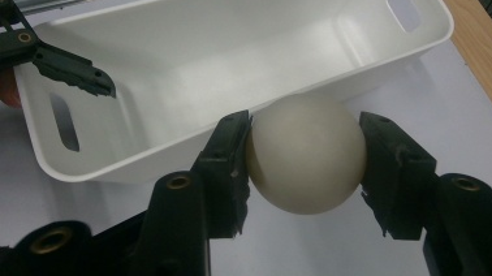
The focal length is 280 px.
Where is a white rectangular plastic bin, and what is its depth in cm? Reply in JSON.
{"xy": [215, 48], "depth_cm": 26.2}
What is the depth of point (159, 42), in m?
0.219
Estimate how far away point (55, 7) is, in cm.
102.3
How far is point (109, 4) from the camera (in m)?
0.281
